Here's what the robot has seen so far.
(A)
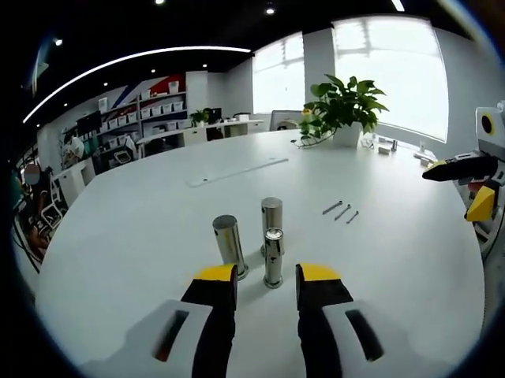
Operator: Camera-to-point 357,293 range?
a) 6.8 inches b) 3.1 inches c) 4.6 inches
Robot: c) 4.6 inches
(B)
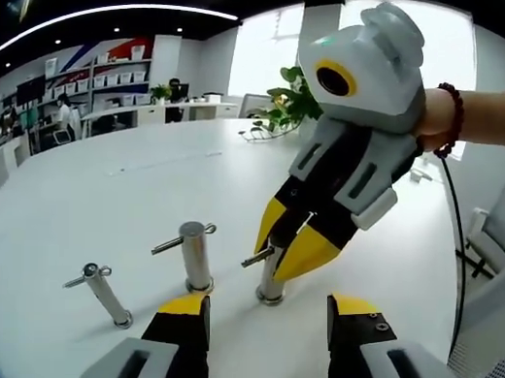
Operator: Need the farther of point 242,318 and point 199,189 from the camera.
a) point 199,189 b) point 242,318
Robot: a) point 199,189
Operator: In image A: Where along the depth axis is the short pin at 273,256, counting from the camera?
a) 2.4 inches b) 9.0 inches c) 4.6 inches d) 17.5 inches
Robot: c) 4.6 inches
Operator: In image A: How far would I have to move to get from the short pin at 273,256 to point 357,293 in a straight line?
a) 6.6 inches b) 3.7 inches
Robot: b) 3.7 inches
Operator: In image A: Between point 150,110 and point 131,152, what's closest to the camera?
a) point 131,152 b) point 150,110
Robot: a) point 131,152
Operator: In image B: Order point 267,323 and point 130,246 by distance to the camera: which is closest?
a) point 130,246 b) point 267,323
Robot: b) point 267,323
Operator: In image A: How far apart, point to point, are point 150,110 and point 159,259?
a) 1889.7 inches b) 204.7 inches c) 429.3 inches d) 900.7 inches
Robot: b) 204.7 inches
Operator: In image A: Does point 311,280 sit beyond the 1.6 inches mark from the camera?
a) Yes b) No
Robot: a) Yes
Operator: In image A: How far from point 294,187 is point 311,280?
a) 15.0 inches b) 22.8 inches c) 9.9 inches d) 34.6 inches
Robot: c) 9.9 inches
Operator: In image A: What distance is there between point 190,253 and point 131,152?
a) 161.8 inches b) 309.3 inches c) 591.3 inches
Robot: a) 161.8 inches
